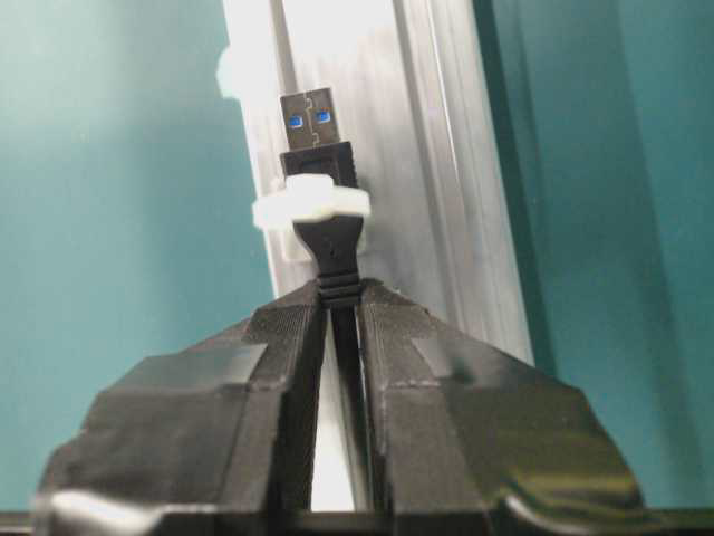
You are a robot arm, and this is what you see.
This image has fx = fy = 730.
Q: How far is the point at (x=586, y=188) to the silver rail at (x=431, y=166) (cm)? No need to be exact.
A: From the point at (x=586, y=188) to the silver rail at (x=431, y=166) it is 5 centimetres.
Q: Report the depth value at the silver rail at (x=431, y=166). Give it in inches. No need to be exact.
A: Measured from the camera, the silver rail at (x=431, y=166) is 7 inches away.
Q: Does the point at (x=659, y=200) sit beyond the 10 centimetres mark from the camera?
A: yes
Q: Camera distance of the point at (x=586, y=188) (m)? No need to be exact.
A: The distance between the lens and the point at (x=586, y=188) is 0.20 metres.
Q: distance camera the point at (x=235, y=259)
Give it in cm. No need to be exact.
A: From the viewpoint of this photo, the point at (x=235, y=259) is 21 centimetres away.
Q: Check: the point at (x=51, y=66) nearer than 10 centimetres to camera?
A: no
